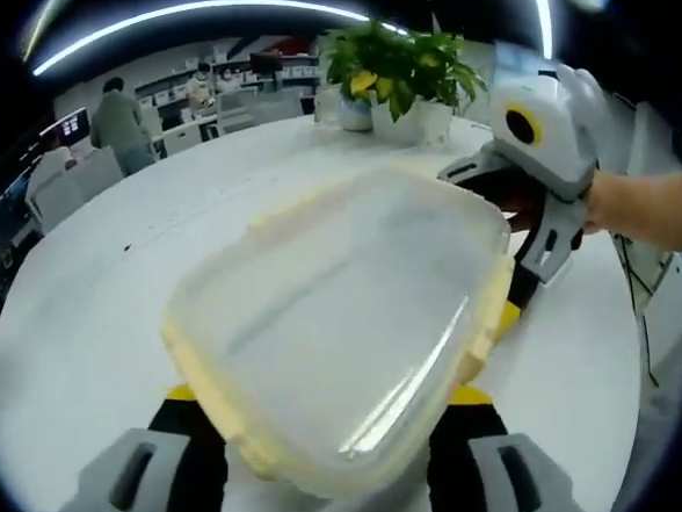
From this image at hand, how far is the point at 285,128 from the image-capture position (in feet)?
2.415

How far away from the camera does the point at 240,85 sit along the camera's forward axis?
3.696m

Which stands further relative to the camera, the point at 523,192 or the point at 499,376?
the point at 523,192

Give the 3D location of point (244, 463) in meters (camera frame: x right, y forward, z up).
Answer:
(-0.050, 0.085, -0.108)

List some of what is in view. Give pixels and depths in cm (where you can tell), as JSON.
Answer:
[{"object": "round white table", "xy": [91, 317]}, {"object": "potted plant", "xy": [398, 79], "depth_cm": 39.2}]

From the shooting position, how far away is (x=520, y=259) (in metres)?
0.120

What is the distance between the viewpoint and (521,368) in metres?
0.122

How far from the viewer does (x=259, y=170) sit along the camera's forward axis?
15.59 inches

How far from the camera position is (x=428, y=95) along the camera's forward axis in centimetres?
43.5

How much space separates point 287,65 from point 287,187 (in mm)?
5865

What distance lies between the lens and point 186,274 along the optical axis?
19.5cm

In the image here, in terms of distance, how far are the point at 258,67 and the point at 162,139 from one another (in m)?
2.422

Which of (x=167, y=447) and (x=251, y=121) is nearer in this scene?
(x=167, y=447)

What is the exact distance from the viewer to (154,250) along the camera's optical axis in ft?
0.745

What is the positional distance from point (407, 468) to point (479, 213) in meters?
0.164

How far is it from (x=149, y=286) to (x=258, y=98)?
9.484 ft

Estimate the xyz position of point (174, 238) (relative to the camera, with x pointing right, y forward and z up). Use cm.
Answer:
(-19.7, 24.2, 2.3)

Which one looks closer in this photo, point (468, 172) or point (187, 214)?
point (468, 172)
